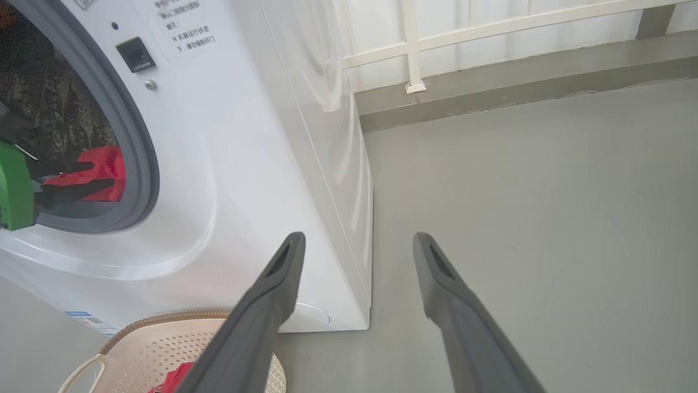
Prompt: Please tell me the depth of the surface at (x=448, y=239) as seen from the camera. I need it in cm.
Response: Roughly 58.9 centimetres from the viewpoint.

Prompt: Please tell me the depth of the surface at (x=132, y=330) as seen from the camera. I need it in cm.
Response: Estimated at 42.1 centimetres.

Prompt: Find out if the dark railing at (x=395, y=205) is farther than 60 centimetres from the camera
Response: This photo doesn't show any dark railing.

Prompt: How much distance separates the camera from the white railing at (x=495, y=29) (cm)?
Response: Somewhere near 97.0 centimetres.

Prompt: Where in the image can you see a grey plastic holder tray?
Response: This image doesn't seem to have a grey plastic holder tray in it.

